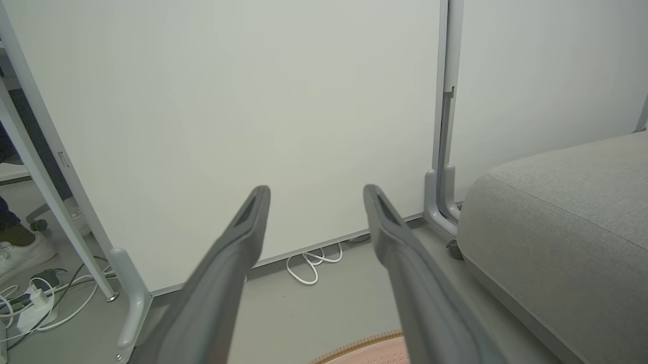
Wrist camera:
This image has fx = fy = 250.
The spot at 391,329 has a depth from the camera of 59.3 centimetres.
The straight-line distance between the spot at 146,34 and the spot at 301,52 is 32.7 centimetres.
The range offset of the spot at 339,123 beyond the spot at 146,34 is 18.9 centimetres.
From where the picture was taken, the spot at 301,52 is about 58.8 centimetres away.
